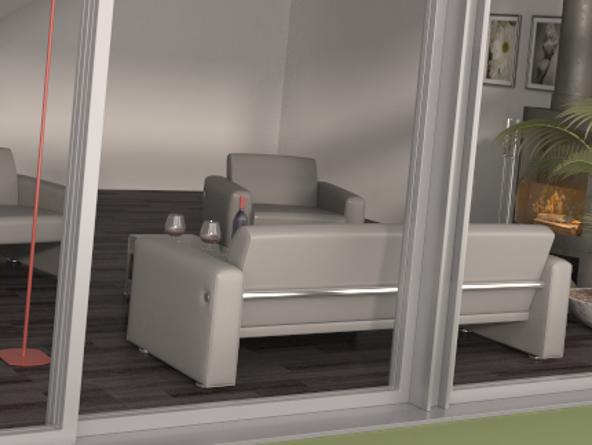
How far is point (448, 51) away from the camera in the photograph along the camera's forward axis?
5097 mm

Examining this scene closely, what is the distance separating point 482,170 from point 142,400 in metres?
5.33

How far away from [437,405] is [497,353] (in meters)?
1.23

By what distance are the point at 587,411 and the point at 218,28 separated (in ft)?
24.1

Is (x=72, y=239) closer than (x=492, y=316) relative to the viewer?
Yes

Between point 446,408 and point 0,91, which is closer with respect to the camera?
point 446,408

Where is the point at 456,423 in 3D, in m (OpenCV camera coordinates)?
(0.67, 0.83, 5.16)

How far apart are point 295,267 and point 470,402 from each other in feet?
3.17

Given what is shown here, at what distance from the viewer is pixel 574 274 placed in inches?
337

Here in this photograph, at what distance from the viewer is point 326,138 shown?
11.8m

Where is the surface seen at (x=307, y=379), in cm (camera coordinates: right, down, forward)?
(6, 71, 564)

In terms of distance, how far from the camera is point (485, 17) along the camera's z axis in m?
5.05

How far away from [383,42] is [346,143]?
1.08 m

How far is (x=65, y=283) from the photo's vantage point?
14.5 ft

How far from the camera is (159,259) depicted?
5631 millimetres

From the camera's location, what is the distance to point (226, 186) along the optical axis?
26.9ft

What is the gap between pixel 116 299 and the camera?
22.8 ft

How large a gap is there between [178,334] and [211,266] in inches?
15.2

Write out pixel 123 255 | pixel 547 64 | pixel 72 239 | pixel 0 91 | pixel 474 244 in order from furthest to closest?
pixel 0 91
pixel 547 64
pixel 123 255
pixel 474 244
pixel 72 239

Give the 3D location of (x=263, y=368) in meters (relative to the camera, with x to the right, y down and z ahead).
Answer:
(-0.15, 0.67, 5.77)

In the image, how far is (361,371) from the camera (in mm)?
5868

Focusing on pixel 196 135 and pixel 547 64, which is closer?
pixel 547 64

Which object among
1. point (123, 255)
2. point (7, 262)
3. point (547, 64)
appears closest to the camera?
point (7, 262)
